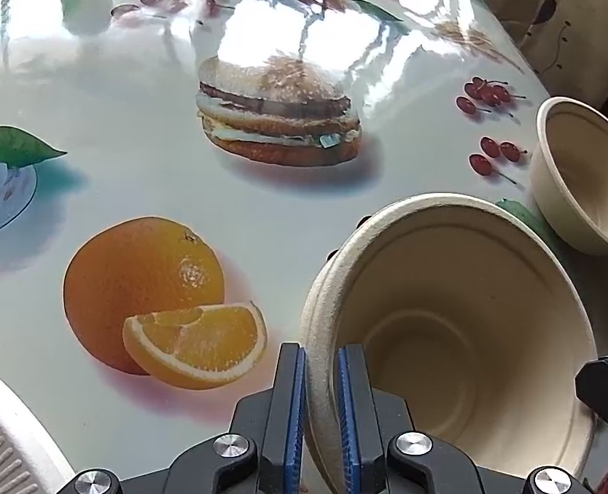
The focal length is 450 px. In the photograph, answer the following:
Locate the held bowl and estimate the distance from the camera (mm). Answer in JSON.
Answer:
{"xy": [450, 338], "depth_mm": 188}

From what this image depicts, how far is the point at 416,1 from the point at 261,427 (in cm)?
40.0

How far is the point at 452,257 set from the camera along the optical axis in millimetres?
174

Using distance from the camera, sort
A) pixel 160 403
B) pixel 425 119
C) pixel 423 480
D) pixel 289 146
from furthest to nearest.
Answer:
pixel 425 119 > pixel 289 146 > pixel 160 403 > pixel 423 480

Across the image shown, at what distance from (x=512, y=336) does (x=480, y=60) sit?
0.269 m

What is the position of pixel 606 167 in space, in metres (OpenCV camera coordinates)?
(0.239, -0.063, 0.292)

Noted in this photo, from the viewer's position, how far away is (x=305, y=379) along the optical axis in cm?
11.9

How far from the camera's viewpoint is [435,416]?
179 millimetres

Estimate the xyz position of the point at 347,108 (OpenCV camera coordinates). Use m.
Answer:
(0.025, -0.082, 0.257)

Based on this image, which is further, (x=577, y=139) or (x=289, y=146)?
(x=577, y=139)

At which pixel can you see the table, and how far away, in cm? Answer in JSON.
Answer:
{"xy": [103, 83], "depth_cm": 20.1}

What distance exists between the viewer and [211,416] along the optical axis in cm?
15.5

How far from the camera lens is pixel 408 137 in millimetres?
266

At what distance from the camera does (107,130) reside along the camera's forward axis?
7.50 inches

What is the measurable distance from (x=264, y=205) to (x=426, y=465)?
150 millimetres

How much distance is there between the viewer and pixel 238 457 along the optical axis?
0.077m

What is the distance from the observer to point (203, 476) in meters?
0.071

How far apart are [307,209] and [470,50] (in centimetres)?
25.2
